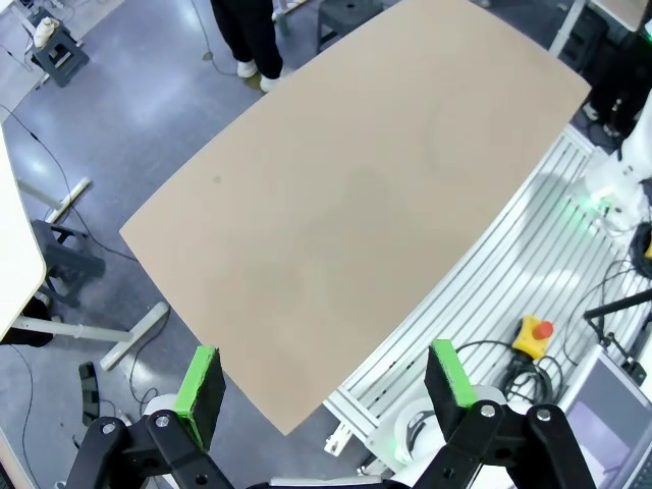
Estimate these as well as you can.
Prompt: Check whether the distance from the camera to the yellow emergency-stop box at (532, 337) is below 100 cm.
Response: yes

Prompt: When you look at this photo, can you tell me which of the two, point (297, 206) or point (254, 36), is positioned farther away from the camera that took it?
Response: point (254, 36)

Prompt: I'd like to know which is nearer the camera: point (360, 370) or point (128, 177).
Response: point (360, 370)

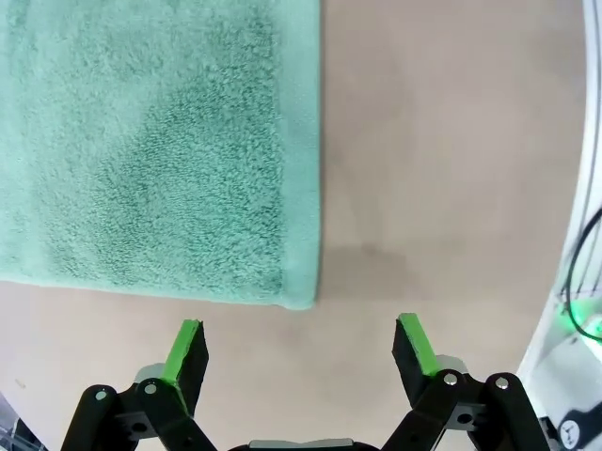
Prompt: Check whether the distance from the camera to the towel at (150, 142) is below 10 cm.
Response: no

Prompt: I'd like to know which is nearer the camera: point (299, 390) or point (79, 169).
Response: point (79, 169)

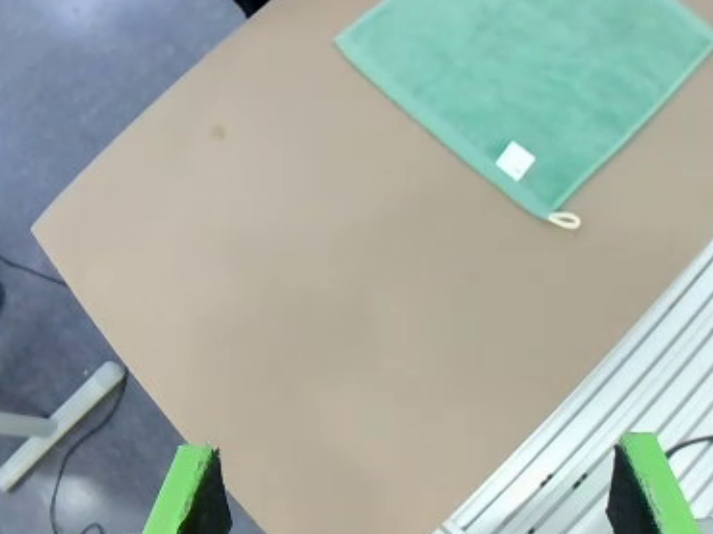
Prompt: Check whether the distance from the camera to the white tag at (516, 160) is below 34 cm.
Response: no

